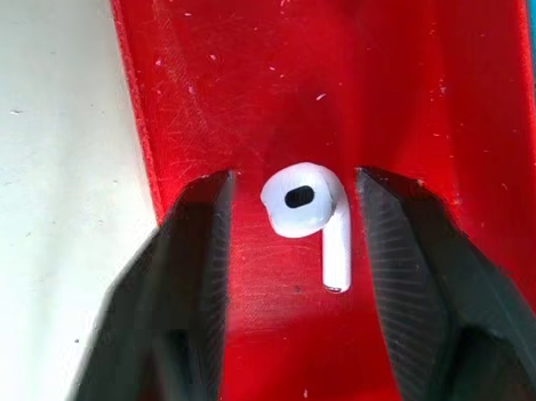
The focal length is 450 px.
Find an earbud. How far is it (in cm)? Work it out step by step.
Location: (304, 198)
Opposite edges: (291, 166), (342, 291)
Apparent size = √((342 - 291)² + (291 - 166)²) = 135 px
True size ≈ 3.4 cm
Depth = focal length × true size / apparent size = 450 × 3.4 / 135 = 11.3 cm
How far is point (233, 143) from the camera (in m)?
0.115
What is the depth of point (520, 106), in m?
0.093
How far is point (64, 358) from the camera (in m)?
0.120
